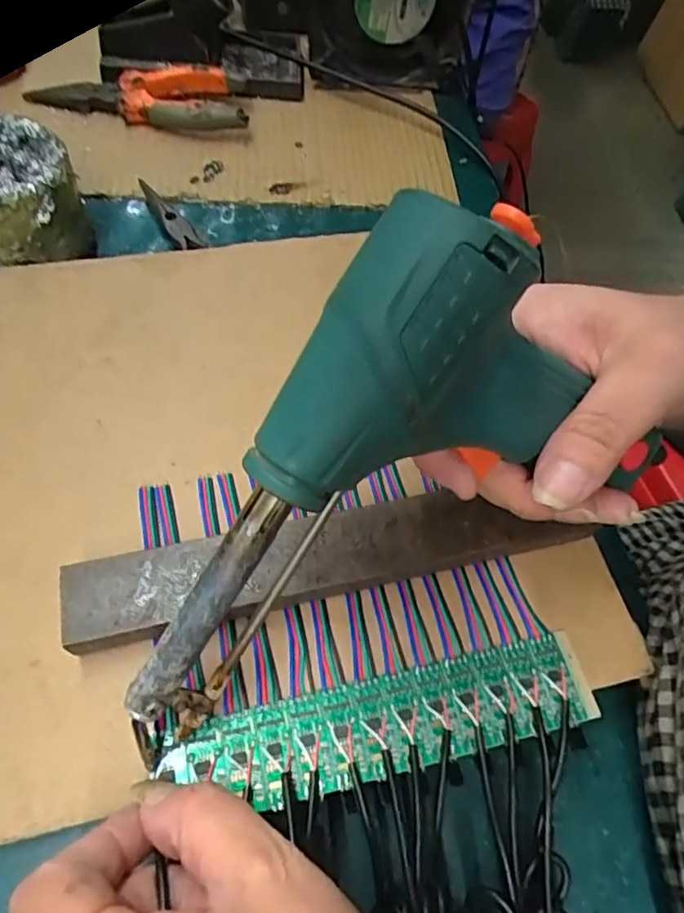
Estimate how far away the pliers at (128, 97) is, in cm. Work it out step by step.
Opposite edges: (31, 91), (242, 91)
Actual size across the line of sight ≈ 15.7 cm
Size in the image = 242 − 31 = 211 px
Focal length ≈ 580 px
Depth = focal length × actual size ÷ size in the image = 580 × 15.7 ÷ 211 = 43.2 cm
